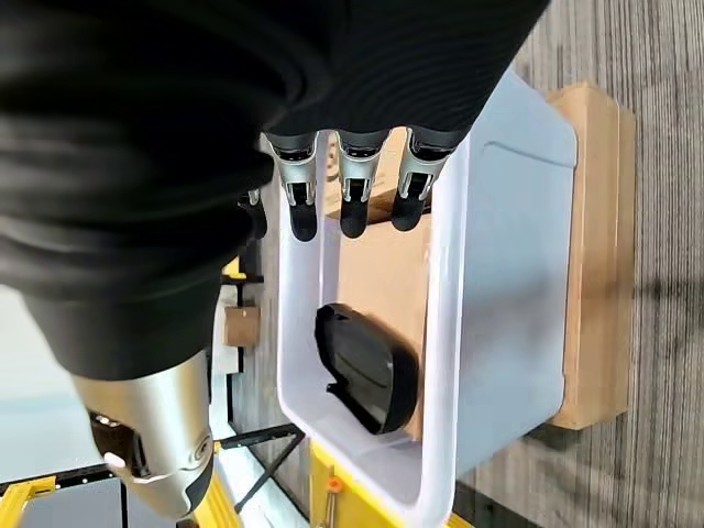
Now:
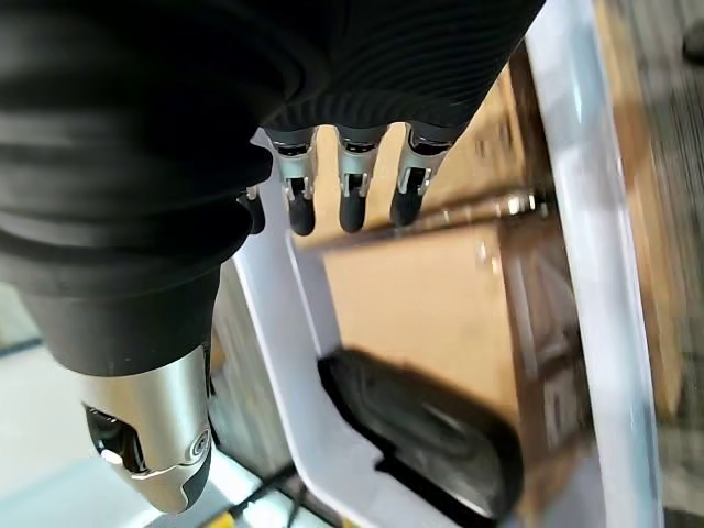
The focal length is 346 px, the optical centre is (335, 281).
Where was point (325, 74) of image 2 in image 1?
on the gripper
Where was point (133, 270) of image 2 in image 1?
on the gripper
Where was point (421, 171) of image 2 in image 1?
on the gripper
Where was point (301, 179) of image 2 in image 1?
on the gripper
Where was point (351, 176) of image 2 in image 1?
on the gripper
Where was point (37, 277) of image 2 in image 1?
on the gripper
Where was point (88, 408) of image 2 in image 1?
on the gripper
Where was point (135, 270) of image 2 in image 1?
on the gripper
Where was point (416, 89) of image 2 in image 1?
on the gripper
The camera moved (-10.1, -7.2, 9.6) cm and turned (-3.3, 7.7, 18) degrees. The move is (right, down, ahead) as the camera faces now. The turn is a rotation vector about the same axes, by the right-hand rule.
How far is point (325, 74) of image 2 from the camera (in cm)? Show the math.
Same point in image 1: it moves with the camera, so can't triangulate
Depth by eye: about 6.0 cm
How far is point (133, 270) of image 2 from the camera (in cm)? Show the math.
Same point in image 1: it moves with the camera, so can't triangulate
Depth by eye: about 5.2 cm
